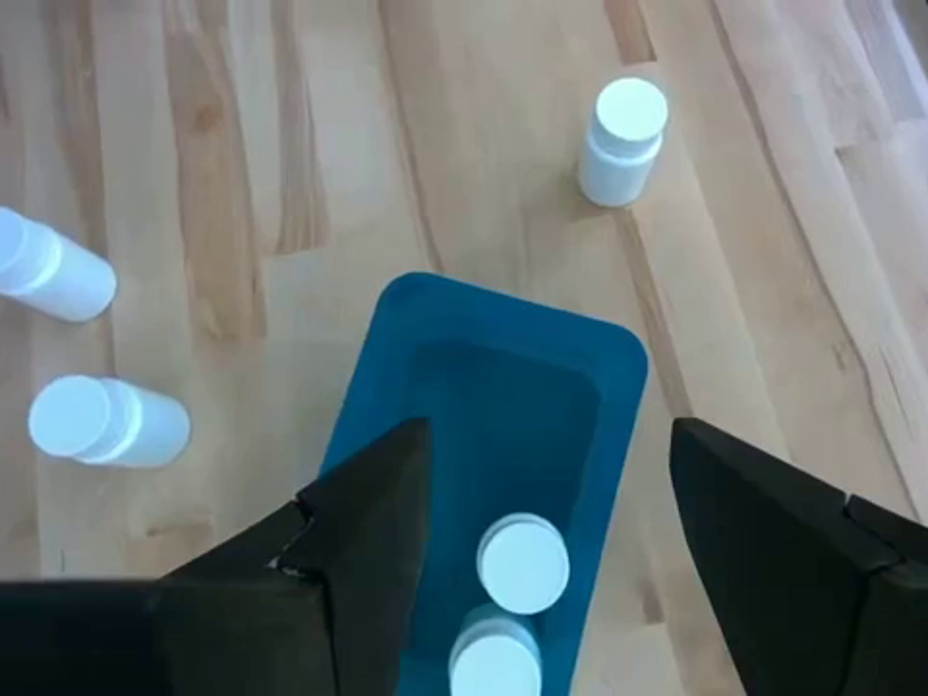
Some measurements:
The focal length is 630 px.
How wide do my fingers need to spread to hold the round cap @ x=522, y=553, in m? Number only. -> 0.035
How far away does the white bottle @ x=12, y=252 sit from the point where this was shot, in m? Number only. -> 0.295
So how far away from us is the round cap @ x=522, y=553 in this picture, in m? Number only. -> 0.250
